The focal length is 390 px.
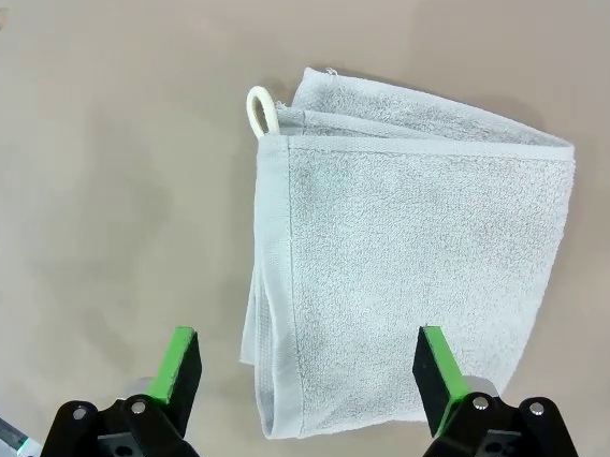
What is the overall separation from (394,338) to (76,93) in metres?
0.26

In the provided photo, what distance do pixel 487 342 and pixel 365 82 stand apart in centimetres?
18.0

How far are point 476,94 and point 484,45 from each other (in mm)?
28

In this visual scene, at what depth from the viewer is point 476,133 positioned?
19.3cm

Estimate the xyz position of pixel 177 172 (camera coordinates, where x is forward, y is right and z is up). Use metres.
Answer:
(0.224, -0.076, 0.034)

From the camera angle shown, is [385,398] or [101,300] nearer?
[385,398]

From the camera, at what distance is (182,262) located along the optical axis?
0.24 meters

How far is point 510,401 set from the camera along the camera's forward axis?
0.803 feet

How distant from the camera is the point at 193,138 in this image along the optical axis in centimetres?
21.6

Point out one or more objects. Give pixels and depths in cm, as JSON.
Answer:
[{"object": "cream-white towel", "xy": [414, 276], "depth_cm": 22.0}]

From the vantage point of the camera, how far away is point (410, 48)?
184mm

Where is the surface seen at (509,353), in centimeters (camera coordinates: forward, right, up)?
(23.1, 14.0, -8.5)

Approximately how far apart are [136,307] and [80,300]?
0.188 ft

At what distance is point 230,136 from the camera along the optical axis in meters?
0.21

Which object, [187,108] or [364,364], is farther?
[364,364]

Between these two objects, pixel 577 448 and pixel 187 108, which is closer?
pixel 187 108

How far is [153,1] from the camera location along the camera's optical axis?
0.19 m

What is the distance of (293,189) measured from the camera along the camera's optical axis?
0.21m
